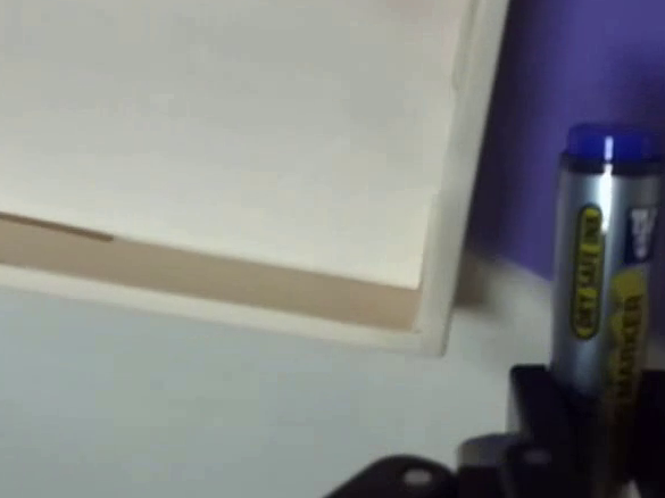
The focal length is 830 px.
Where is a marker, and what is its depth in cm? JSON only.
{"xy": [609, 176], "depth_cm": 14.8}
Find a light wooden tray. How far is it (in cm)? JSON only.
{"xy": [130, 111], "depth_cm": 20.3}
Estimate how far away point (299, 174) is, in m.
0.21
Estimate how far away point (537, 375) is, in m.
0.16
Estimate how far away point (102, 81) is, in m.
0.20
